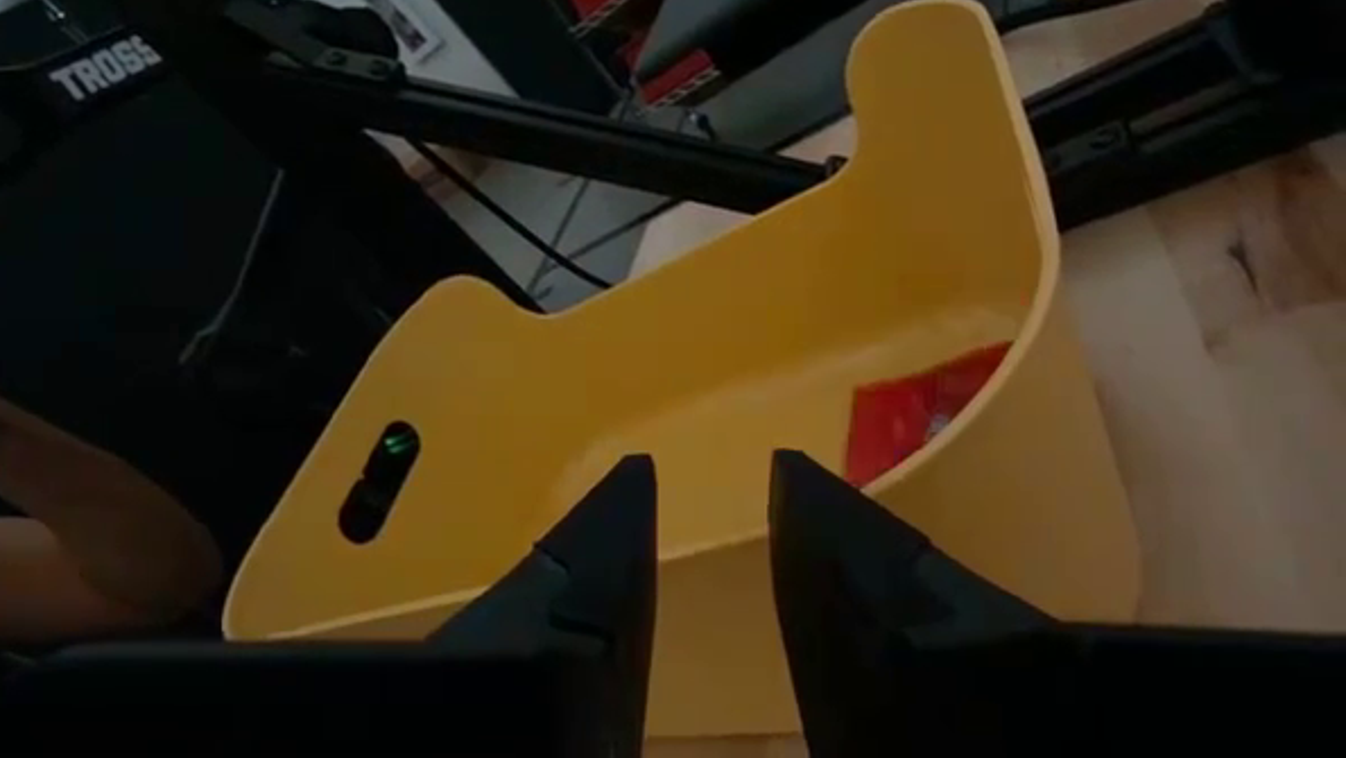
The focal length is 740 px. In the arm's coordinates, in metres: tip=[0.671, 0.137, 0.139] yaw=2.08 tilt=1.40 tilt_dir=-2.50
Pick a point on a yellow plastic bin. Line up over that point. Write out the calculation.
Yellow plastic bin: pixel (645, 374)
Spot straight below the gripper: (752, 531)
Error right in the picture ≈ -0.079 m
Error up in the picture ≈ 0.205 m
Picture right, in the arm's axes = (cos(yaw), sin(yaw)) = (cos(2.08), sin(2.08)) = (-0.487, 0.873)
Picture up, in the arm's axes = (-sin(yaw), cos(yaw)) = (-0.873, -0.487)
Move = error right × picture right + error up × picture up = -0.079 × (-0.487, 0.873) + 0.205 × (-0.873, -0.487) = (-0.140, -0.169) m
Target = tip + move = (0.671, 0.137) + (-0.140, -0.169) = (0.531, -0.032) m
Length of the move = √((-0.140)² + (-0.169)²) = 0.219 m
Lined up already (within 0.02 m)? 0.219 ≥ 0.02, so no
